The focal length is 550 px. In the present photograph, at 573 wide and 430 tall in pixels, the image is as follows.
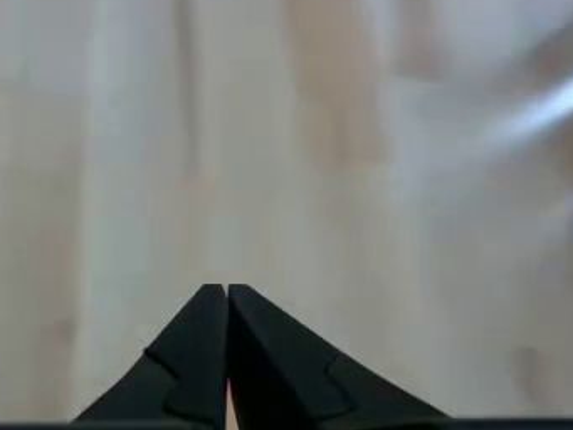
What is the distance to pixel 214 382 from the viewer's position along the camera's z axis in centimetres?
6.6

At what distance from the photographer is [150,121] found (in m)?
0.22

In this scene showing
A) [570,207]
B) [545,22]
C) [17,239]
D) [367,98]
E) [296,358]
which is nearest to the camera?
[296,358]

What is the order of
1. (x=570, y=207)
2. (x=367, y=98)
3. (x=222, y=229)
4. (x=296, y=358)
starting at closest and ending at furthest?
(x=296, y=358), (x=222, y=229), (x=367, y=98), (x=570, y=207)

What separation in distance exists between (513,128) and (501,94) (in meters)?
0.02

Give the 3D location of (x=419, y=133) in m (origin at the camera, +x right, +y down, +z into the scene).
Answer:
(0.060, -0.038, 0.269)

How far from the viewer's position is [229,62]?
0.802ft

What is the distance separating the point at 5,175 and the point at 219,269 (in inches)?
3.49

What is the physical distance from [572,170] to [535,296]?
74mm

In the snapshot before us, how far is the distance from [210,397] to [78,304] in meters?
0.14

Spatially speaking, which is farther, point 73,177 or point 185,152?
point 185,152

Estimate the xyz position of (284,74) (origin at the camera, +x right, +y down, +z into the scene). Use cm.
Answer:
(-0.2, -6.4, 25.3)

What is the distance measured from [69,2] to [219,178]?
4.03 inches

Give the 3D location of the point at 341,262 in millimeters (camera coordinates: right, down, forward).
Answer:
(21, 20, 231)

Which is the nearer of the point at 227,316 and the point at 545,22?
the point at 227,316

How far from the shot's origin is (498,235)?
10.41 inches

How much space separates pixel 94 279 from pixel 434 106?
18.0cm

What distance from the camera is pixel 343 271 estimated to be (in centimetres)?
23.0

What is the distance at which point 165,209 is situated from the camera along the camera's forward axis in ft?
0.69

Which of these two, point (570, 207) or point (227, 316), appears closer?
point (227, 316)

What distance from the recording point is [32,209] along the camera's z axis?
190mm

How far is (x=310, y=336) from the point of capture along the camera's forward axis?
84 millimetres

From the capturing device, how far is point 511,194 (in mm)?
276
